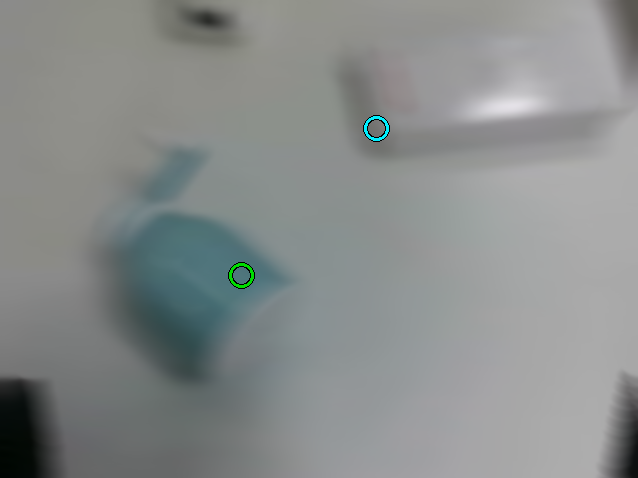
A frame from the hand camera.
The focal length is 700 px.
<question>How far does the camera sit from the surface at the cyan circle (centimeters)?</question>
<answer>43.4 centimetres</answer>
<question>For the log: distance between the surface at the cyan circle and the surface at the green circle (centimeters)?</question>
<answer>17.2 centimetres</answer>
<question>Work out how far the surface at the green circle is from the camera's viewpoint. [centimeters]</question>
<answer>30.1 centimetres</answer>
